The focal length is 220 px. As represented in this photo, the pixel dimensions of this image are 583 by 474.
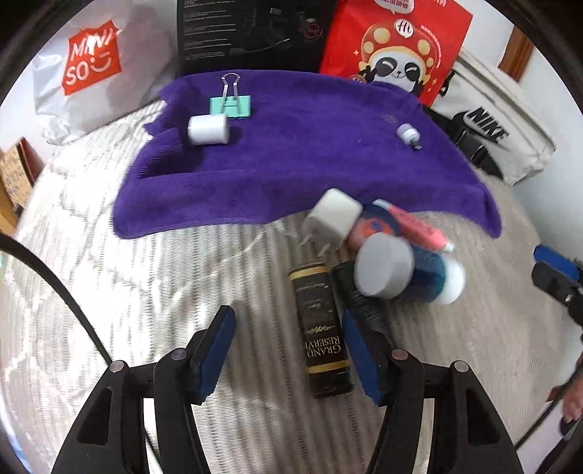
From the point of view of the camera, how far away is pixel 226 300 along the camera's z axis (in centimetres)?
12.7

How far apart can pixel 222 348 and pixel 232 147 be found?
0.164m

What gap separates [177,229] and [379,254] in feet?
0.427

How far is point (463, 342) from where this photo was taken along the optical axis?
130mm

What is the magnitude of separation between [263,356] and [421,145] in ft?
1.011

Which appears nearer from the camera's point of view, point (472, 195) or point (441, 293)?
point (441, 293)

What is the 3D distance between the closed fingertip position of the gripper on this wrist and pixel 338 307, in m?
0.032

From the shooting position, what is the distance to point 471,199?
171mm

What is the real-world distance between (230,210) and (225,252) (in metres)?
0.027

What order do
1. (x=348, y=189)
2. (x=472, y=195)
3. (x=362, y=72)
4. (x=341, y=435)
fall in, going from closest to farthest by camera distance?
(x=341, y=435)
(x=348, y=189)
(x=472, y=195)
(x=362, y=72)

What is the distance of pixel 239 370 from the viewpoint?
0.109 m

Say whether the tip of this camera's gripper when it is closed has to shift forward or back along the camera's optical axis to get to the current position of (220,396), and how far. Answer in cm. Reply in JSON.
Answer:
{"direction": "back", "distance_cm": 3.0}

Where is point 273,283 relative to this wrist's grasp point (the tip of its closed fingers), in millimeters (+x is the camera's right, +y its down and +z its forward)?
(-8, -16, 5)

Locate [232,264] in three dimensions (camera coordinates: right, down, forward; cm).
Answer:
(-3.5, 0.7, 13.7)

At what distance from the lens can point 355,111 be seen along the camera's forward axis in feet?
0.806

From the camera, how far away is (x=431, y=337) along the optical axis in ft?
0.427

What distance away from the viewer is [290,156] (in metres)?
0.182

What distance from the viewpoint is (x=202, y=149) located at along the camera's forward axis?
0.171 meters

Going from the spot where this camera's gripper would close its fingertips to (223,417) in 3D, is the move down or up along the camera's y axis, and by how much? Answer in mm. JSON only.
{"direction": "down", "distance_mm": 56}

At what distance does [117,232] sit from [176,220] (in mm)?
51

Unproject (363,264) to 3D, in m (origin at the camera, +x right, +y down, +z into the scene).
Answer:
(0.043, 0.006, 0.121)

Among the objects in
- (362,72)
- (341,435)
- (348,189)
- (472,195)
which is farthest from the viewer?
(362,72)

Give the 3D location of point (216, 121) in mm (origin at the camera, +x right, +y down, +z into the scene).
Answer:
(-59, -109, 156)

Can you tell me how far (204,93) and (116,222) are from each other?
18.8 cm

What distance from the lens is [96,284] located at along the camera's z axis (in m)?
0.115

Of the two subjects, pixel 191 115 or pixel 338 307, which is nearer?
pixel 338 307
